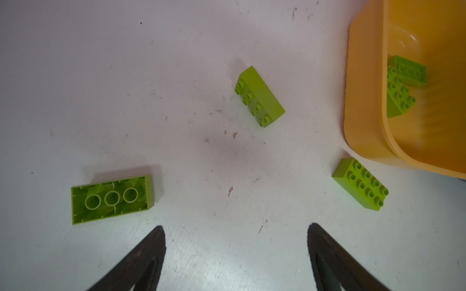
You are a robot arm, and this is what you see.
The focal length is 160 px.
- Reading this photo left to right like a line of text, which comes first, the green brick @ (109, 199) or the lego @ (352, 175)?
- the green brick
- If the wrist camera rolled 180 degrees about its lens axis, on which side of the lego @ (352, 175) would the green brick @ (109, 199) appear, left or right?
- right
